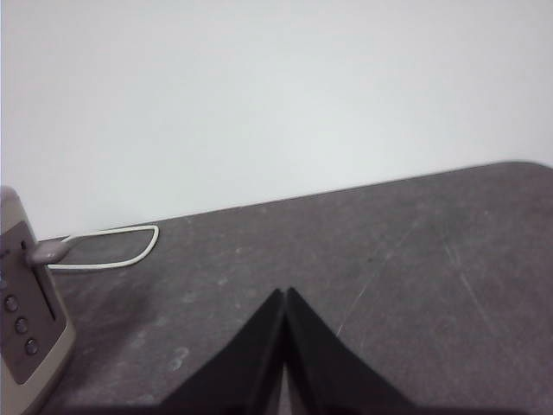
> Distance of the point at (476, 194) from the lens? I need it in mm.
635 mm
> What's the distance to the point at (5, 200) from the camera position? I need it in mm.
320 mm
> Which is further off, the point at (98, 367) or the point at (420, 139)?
the point at (420, 139)
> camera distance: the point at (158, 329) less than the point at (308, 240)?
yes
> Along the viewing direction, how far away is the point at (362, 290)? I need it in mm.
428 mm
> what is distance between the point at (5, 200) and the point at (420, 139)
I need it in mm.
668 mm
